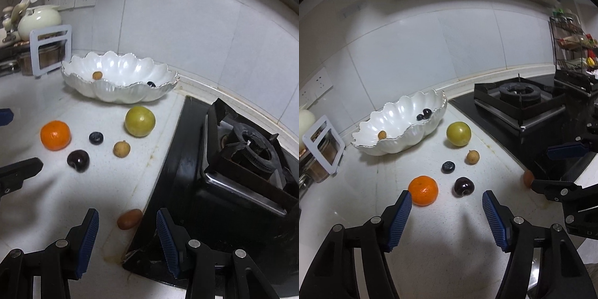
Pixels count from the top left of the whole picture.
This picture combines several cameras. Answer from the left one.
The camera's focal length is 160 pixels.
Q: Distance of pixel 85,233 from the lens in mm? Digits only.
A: 78
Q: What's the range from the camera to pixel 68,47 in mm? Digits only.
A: 452
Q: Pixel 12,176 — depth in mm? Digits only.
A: 79
